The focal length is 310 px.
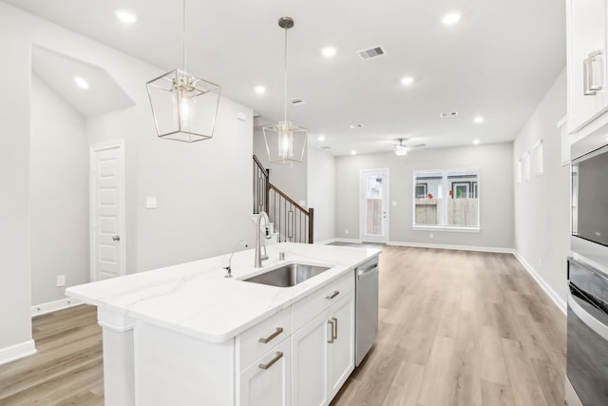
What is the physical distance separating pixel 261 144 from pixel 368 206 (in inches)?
169

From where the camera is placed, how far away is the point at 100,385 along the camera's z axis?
7.09ft

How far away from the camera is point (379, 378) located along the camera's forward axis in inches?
88.8

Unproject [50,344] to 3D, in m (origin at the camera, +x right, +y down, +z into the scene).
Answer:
(-2.30, 1.29, 2.78)

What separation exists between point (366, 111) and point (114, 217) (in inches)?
161

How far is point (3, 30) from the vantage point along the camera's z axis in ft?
8.12

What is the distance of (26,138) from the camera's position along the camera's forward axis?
2.61m

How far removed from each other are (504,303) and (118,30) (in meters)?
5.34

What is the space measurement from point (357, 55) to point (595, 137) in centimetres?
268

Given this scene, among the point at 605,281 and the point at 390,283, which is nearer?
the point at 605,281

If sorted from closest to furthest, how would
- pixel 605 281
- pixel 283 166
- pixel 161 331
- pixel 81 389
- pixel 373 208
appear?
pixel 605 281 → pixel 161 331 → pixel 81 389 → pixel 283 166 → pixel 373 208

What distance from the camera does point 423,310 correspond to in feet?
12.1

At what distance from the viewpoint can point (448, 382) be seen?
2.23 meters

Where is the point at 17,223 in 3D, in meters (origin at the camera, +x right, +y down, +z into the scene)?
(-2.39, 0.17, 2.55)

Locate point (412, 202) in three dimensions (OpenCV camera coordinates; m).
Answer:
(3.16, -0.03, 8.87)

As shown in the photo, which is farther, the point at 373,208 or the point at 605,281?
the point at 373,208

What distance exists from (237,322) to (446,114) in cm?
548

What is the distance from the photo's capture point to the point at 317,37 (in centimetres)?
296

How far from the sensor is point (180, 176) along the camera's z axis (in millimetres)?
3900

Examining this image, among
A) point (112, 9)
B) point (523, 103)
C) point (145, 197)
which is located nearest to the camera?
point (112, 9)

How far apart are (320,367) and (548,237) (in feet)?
13.8

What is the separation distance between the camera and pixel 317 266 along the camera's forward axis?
219cm

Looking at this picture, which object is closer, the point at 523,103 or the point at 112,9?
the point at 112,9
